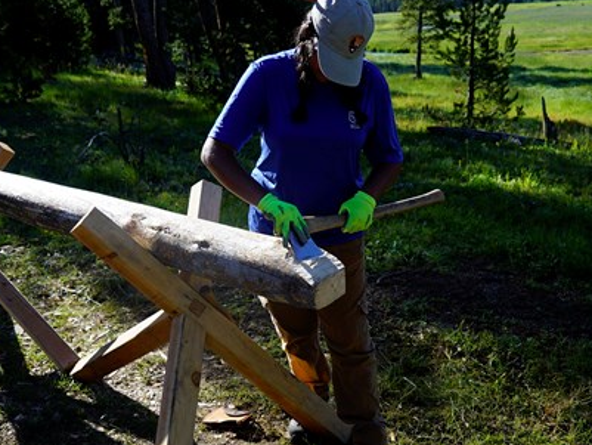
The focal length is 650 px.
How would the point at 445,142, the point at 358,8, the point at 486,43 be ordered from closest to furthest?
the point at 358,8, the point at 445,142, the point at 486,43

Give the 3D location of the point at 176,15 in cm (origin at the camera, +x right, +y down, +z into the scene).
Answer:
(-366, -631, 1985)

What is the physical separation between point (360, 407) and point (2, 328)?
10.2ft

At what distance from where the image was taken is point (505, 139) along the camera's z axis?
12.8 metres

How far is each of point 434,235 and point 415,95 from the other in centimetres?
2228

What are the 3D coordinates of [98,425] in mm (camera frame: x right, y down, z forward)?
(-1208, 1235, 3903)

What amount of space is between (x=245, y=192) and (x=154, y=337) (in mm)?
1064

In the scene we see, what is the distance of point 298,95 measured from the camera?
2.93 meters

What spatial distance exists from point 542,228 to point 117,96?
426 inches

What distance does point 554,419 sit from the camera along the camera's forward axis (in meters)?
3.85

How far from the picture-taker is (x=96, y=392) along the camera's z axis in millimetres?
4239

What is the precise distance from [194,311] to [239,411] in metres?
1.40

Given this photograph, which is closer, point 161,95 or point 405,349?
point 405,349

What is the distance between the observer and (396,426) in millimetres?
3860

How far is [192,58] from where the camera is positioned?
24.2 meters

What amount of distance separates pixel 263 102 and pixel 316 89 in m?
0.25

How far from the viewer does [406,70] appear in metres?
42.5

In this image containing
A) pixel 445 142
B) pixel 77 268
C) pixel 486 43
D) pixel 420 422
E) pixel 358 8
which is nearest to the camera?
pixel 358 8

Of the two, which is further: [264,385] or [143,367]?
[143,367]

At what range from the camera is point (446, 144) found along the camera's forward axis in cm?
1189

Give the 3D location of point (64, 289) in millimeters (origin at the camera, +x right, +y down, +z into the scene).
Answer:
(-2031, 582, 5618)

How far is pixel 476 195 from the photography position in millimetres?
7766
